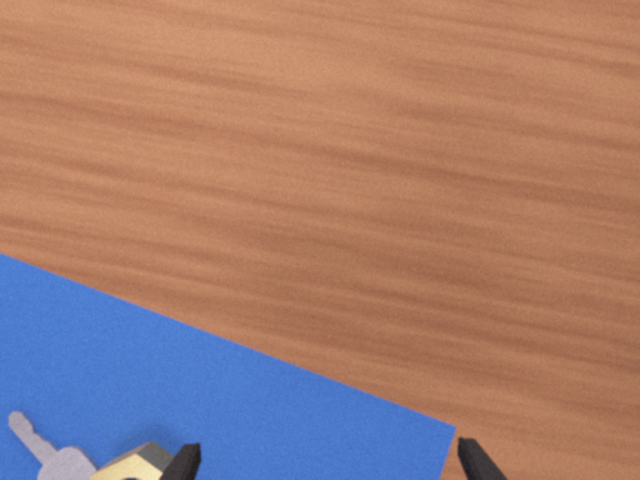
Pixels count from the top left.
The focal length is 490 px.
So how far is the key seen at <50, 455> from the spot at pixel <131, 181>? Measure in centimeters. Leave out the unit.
11.5
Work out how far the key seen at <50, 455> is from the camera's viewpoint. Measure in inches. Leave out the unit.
7.7
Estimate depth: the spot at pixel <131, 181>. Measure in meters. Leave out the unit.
0.209
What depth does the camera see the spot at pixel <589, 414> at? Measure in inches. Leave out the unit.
7.7
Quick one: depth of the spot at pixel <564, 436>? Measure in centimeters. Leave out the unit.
19.5
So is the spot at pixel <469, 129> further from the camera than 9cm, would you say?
Yep
